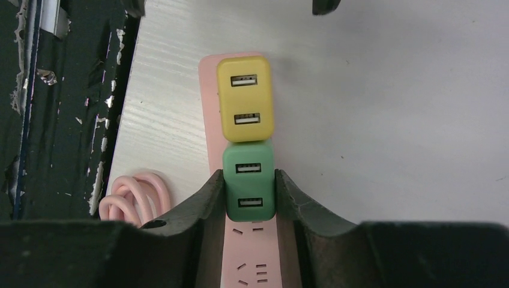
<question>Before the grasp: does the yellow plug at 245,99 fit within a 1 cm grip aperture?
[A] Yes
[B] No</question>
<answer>B</answer>
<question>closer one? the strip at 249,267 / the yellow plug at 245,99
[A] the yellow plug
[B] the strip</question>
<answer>A</answer>
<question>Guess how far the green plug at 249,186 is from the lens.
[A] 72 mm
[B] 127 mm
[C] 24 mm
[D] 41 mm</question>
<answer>B</answer>
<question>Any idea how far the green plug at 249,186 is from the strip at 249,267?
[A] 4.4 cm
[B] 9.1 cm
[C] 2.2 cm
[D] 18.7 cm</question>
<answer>B</answer>
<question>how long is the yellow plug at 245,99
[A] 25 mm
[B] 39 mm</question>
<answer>B</answer>
